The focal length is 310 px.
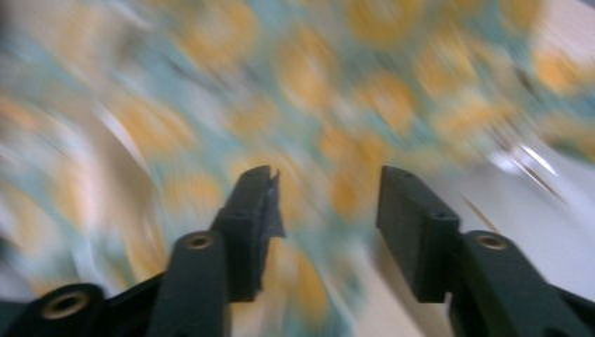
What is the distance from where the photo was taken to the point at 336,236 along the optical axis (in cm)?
18.0

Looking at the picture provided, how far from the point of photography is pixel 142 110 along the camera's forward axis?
0.669 feet

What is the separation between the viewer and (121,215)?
169mm

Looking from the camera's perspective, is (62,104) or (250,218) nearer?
(250,218)

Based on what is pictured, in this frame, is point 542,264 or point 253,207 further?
point 542,264

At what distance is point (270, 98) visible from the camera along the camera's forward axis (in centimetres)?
22.2

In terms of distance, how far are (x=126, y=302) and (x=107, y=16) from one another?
0.856 ft

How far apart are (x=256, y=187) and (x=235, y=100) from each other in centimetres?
14.4

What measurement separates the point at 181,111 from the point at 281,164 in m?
0.08

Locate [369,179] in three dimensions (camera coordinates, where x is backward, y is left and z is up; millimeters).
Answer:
(-201, -48, -7)

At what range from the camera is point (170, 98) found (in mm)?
211

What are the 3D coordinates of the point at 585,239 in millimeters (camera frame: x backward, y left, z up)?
(-201, -191, -47)

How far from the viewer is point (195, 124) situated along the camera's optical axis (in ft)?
0.67

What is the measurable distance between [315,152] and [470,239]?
14.4 centimetres

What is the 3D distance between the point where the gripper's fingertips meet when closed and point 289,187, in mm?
80

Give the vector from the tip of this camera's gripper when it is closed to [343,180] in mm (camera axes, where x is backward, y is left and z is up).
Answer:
(-86, -21, -1)

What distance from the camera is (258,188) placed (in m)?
0.09

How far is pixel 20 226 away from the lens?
159mm

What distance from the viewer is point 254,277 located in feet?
0.24

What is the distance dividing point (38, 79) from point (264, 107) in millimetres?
154

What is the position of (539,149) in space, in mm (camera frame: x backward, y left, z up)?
(-233, -187, 14)

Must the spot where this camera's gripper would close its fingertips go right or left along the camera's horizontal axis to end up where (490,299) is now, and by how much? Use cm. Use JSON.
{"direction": "right", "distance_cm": 2.5}

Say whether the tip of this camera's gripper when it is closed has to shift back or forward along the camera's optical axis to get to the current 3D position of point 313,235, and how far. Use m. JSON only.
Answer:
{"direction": "forward", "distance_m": 0.066}

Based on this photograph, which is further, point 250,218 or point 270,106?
point 270,106

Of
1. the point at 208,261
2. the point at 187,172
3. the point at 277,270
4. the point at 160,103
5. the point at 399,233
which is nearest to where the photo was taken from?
the point at 208,261

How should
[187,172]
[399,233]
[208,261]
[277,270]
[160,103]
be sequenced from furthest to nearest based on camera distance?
[160,103], [187,172], [277,270], [399,233], [208,261]

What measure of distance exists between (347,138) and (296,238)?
80mm
